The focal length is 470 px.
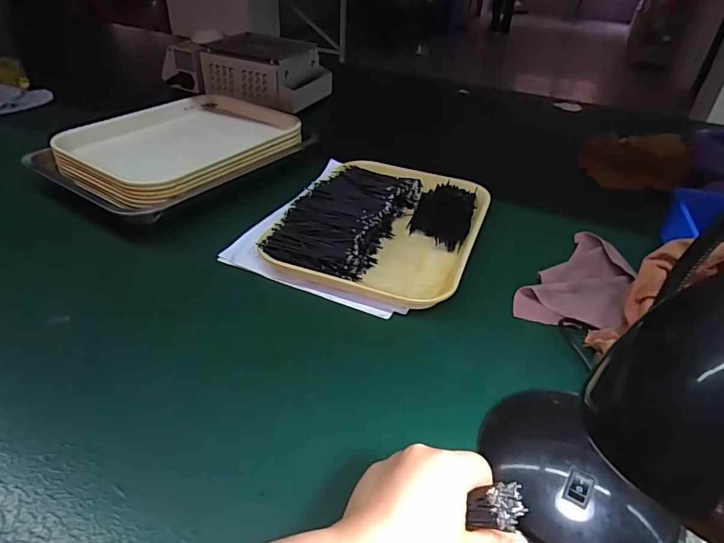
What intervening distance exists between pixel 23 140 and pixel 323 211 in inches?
24.32

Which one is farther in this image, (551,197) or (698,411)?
(551,197)

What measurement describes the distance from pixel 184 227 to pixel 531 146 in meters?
1.067

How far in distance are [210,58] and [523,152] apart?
0.878 m

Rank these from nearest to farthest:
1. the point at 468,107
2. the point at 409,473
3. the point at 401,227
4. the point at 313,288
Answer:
the point at 409,473 → the point at 313,288 → the point at 401,227 → the point at 468,107

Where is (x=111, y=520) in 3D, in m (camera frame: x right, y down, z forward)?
(-0.157, 0.156, 0.296)

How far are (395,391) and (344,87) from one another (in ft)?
3.785

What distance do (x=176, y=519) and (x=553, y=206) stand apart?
1.281 metres

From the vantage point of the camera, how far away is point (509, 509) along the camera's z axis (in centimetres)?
26.9

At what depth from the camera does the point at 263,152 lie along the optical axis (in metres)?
0.655

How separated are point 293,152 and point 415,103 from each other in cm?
78.1

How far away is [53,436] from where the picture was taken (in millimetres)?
338

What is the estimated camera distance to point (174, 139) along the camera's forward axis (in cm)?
73.4

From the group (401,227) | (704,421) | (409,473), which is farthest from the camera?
(401,227)

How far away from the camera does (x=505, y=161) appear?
1.348 meters

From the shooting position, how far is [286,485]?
32.1cm

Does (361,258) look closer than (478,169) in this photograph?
Yes

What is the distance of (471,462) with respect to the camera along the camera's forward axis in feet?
0.907

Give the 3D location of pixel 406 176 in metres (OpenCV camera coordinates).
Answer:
(0.063, -0.134, 0.668)

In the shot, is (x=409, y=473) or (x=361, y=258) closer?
(x=409, y=473)

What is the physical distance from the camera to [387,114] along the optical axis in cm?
138.6

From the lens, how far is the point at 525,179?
1349mm

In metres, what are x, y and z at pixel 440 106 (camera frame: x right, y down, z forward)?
(0.228, -0.479, 1.368)
